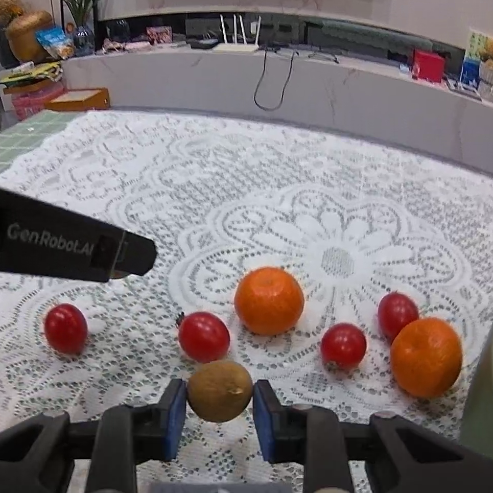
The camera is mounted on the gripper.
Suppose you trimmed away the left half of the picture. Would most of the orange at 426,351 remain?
Yes.
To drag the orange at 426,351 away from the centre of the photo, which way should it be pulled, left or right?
Right.
